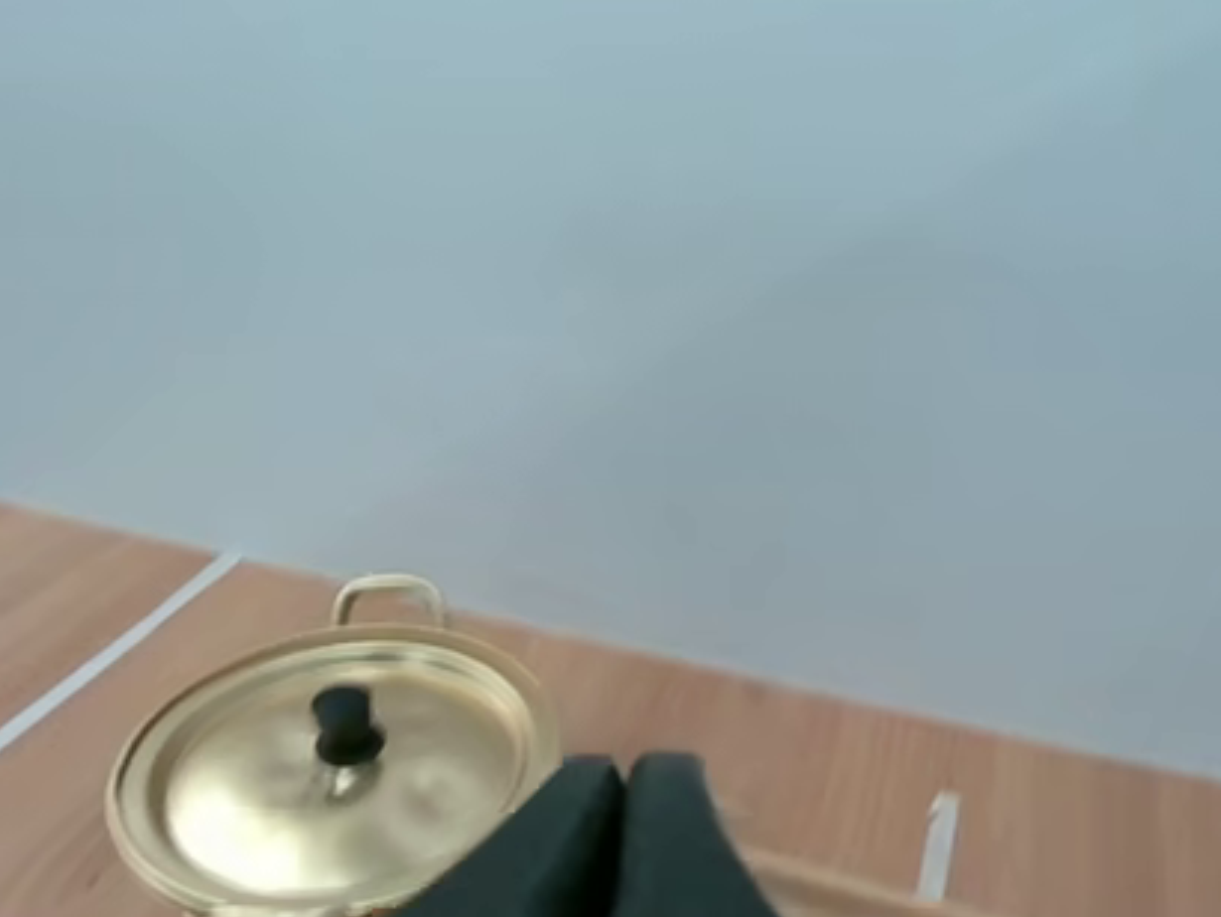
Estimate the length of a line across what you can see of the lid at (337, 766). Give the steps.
Physical size ~ 16.6 cm
Endpoints: (158, 886), (503, 656)
Size in the image = sqrt((503 - 158)**2 + (886 - 656)**2) = 415 px
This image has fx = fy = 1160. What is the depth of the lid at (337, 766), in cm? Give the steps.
Depth = focal length * physical size / size in the image = 1160 * 16.6 / 415 = 46.4 cm
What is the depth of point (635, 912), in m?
0.08
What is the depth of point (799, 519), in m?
0.59
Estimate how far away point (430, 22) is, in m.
0.52
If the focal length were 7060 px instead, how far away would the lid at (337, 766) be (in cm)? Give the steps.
Depth = focal length * physical size / size in the image = 7060 * 16.6 / 415 = 282.4 cm
